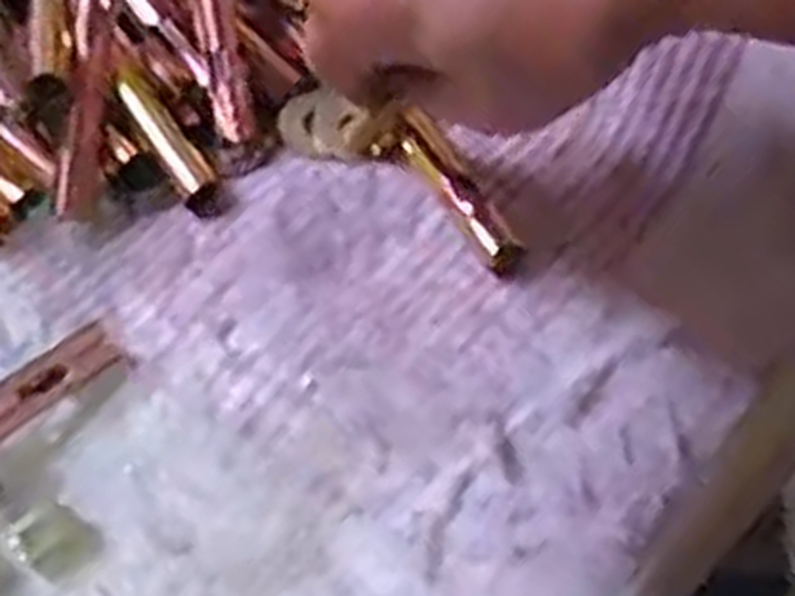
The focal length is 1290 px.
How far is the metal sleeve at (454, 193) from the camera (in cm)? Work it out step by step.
Endpoints: (382, 114), (526, 256)
Real span ≈ 5.6 cm
Span in the image = √((526 - 382)² + (256 - 114)²) = 202 px
Depth = focal length × real span / span in the image = 1290 × 5.6 / 202 = 35.8 cm
